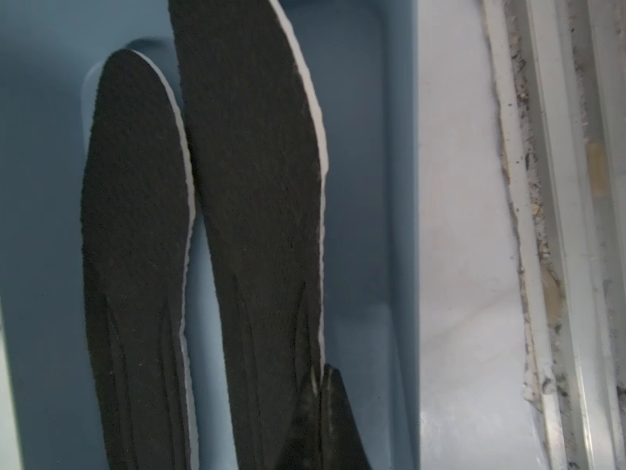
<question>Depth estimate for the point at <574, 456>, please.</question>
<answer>10.8 cm.</answer>
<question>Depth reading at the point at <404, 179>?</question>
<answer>10.7 cm.</answer>
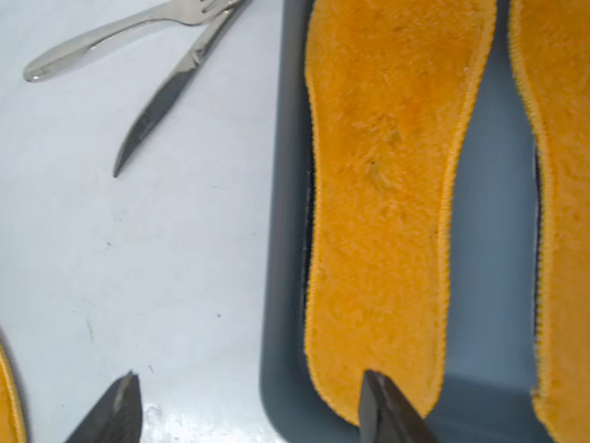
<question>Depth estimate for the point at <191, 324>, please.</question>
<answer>25.5 cm.</answer>
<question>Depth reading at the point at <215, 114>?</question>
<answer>23.6 cm.</answer>
